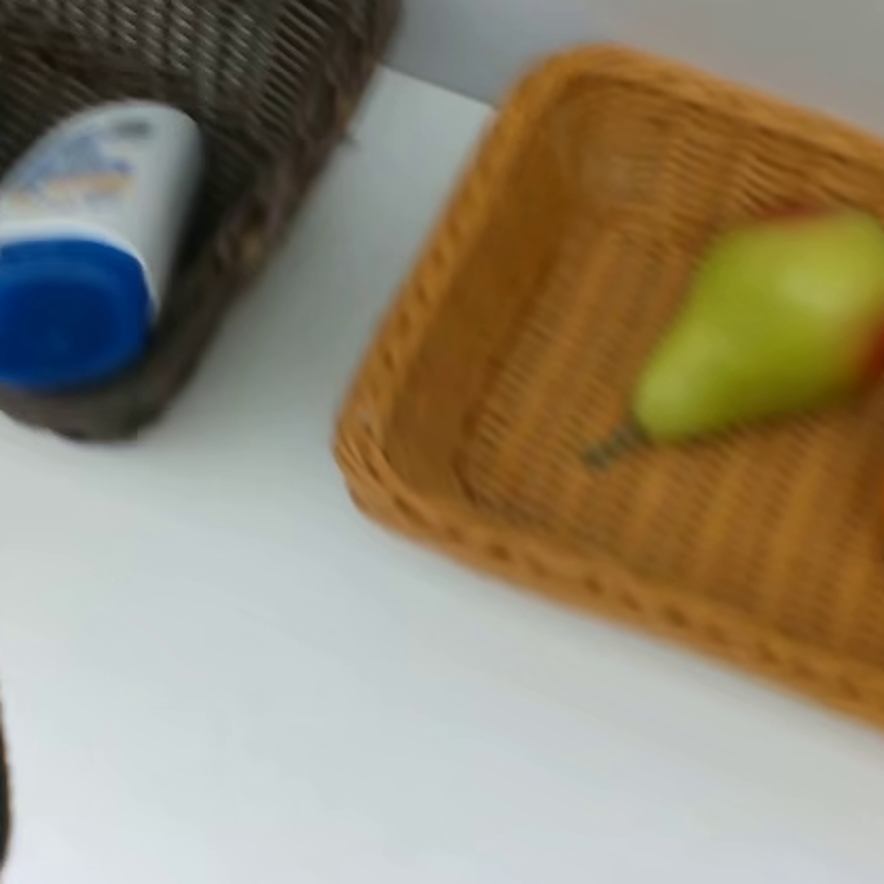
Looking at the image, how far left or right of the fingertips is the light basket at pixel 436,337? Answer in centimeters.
Left by 1.6 centimeters.
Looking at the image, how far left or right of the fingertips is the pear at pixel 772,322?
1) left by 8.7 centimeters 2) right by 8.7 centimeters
2) right by 8.7 centimeters
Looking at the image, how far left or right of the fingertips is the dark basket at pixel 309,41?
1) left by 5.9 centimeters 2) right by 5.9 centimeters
1) left by 5.9 centimeters
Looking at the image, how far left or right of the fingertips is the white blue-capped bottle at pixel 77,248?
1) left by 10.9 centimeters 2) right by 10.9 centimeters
1) left by 10.9 centimeters
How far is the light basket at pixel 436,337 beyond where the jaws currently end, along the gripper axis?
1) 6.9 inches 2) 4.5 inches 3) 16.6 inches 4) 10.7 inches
4) 10.7 inches
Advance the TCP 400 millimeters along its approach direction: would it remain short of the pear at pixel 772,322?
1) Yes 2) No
2) No
